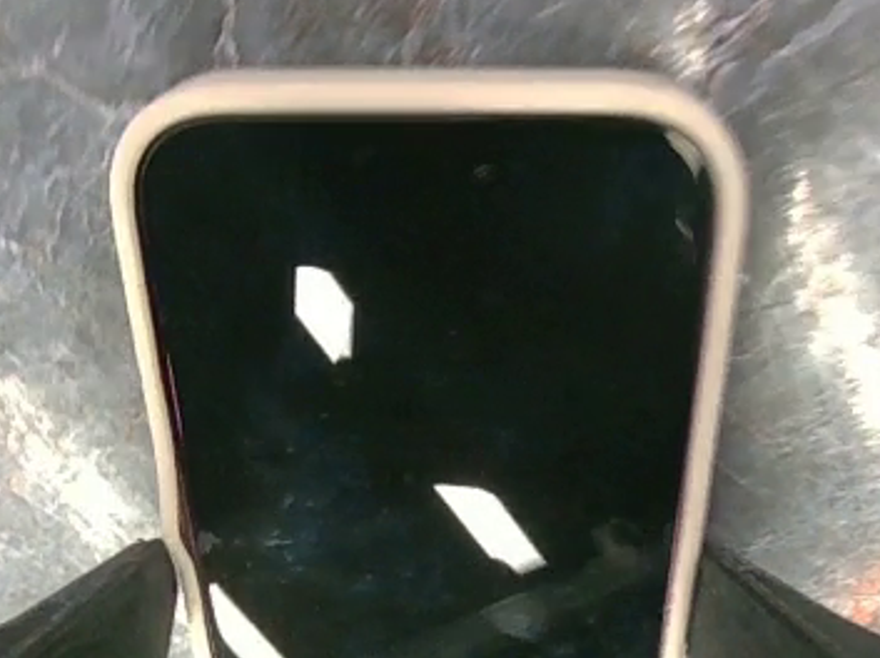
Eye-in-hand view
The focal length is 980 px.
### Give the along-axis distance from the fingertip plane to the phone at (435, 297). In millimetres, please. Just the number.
8

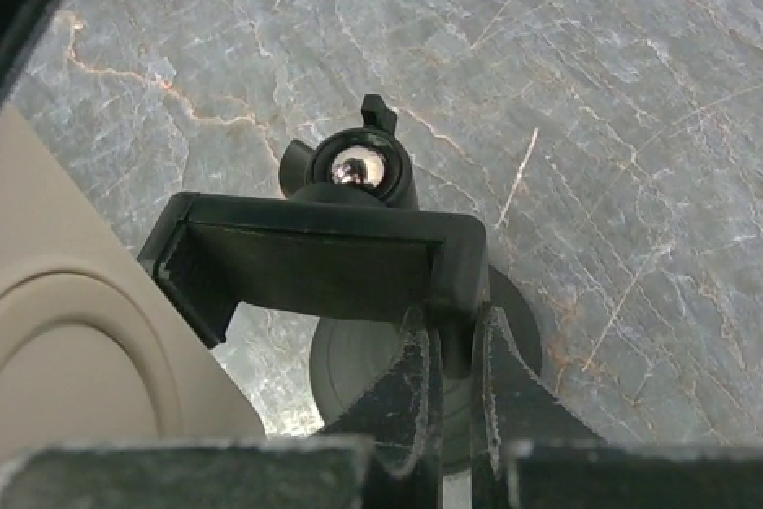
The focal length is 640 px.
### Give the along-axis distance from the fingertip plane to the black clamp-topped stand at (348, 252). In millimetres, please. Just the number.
9

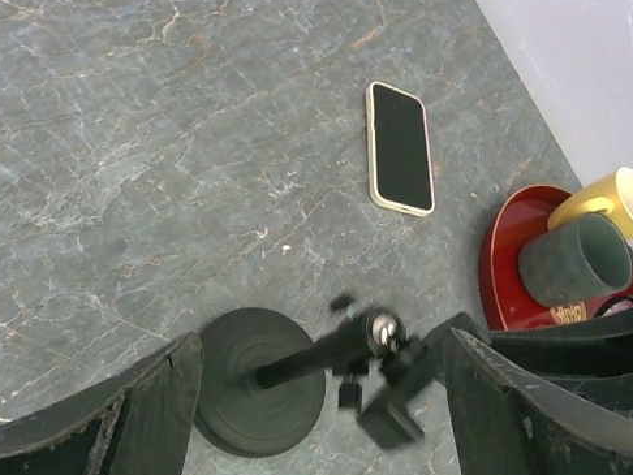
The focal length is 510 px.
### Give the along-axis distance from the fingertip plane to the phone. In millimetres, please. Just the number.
399

